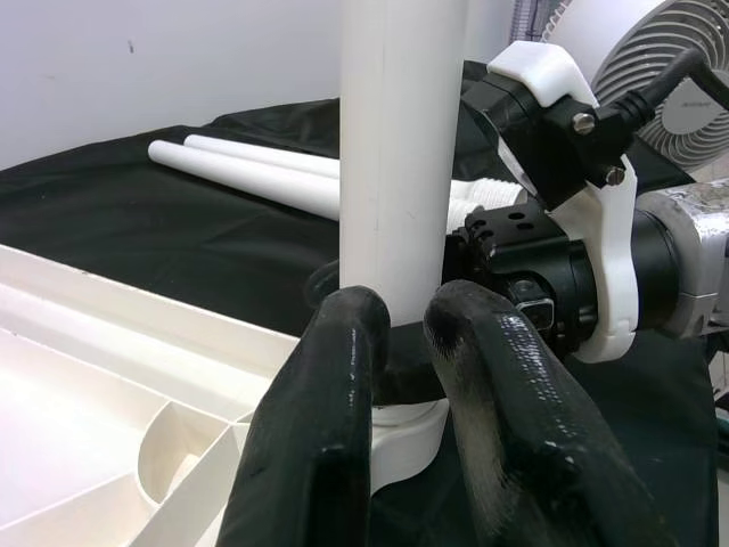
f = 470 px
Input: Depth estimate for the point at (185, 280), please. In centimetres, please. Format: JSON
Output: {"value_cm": 35.7}
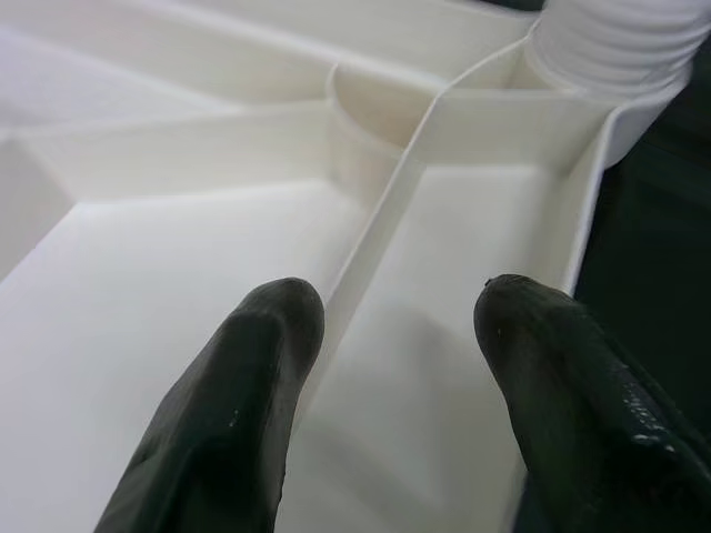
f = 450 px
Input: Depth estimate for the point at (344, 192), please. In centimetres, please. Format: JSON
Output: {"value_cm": 19.3}
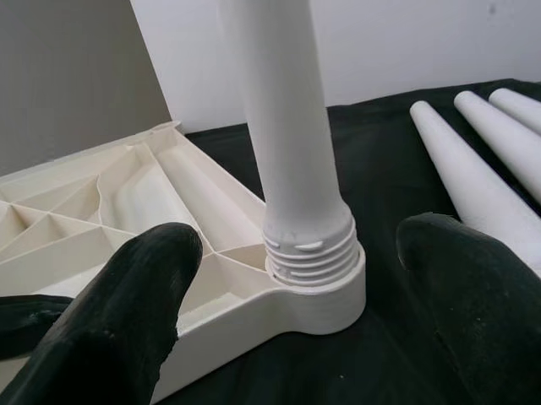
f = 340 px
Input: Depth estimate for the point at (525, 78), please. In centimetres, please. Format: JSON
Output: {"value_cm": 42.3}
